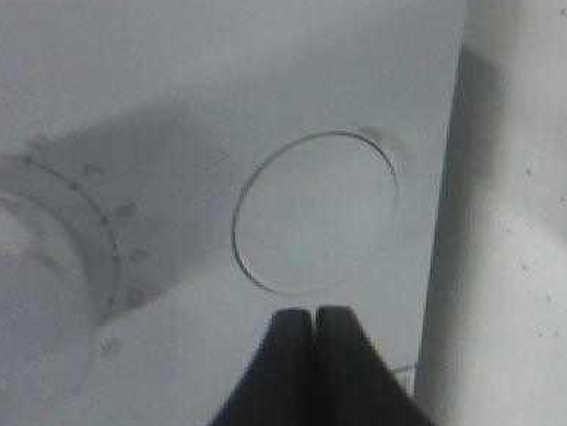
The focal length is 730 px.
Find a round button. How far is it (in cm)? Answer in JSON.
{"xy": [315, 212], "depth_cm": 14.2}
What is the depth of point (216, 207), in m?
0.131
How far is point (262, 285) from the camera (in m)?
0.144
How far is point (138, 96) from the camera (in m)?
0.116
